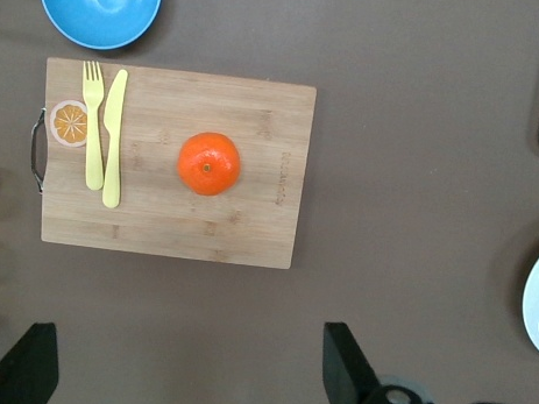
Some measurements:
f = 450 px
Is the wooden cutting board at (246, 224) on the gripper's right or left side? right
What's the forward offset of the wooden cutting board from the fingertips along the tool axis, in centimeters? 41.6 centimetres
